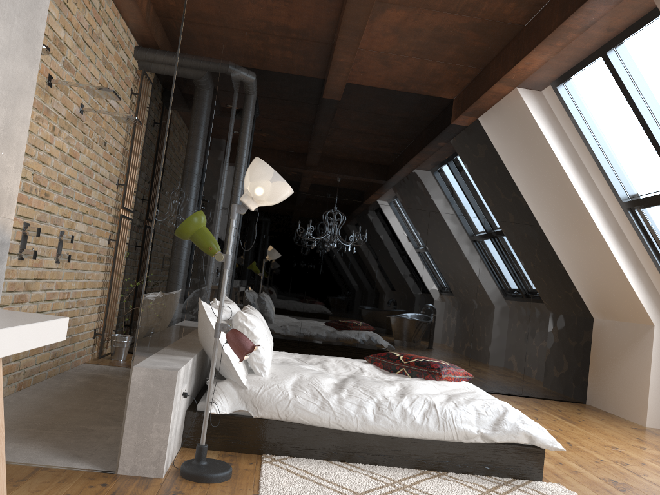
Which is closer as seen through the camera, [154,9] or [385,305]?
[154,9]

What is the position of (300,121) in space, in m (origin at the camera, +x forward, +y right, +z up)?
(6.58, -0.34, 1.45)

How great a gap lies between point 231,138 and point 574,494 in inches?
161

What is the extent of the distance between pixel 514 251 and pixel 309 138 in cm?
274

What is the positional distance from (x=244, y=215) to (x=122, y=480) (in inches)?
163

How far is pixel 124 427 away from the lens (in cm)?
265

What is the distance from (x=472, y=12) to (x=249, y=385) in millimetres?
3491

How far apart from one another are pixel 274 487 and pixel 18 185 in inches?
72.7

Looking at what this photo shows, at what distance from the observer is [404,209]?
663cm

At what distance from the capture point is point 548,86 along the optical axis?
18.3 ft

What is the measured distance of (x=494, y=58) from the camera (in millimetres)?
5509

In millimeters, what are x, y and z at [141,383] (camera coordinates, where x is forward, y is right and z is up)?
(2668, -880, -636)

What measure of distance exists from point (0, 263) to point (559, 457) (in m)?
3.64

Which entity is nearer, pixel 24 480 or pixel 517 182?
pixel 24 480

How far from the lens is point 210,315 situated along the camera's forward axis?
10.7 ft

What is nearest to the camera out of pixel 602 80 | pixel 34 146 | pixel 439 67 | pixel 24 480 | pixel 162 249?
pixel 24 480

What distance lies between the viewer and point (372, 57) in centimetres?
584

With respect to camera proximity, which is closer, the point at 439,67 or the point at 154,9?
the point at 154,9

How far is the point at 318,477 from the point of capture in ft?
9.54

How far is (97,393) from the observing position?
4182mm

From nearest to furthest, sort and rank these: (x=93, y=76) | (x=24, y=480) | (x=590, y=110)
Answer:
(x=24, y=480) → (x=93, y=76) → (x=590, y=110)

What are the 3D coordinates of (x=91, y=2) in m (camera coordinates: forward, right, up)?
(4.37, -1.82, 1.87)

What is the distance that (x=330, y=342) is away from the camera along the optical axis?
21.2 ft
